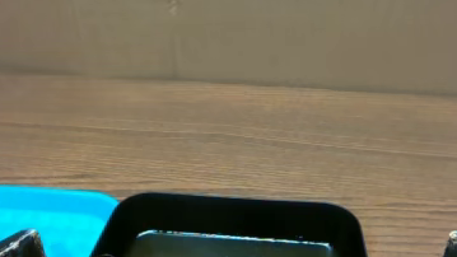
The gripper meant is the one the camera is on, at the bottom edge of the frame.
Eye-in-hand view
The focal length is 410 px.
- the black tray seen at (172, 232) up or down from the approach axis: down
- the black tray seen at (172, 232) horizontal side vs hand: left
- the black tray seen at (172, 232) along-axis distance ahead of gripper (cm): 19.3
